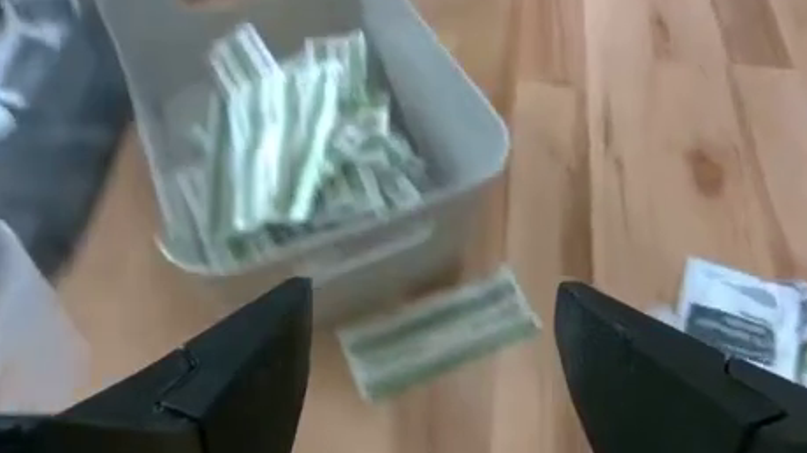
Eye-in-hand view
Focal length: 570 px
Write the position of the green-and-white strip packet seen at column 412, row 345 relative to the camera as x, y, z, in millimeters, using the axes x right, y up, z backward.
(11, -55, -253)
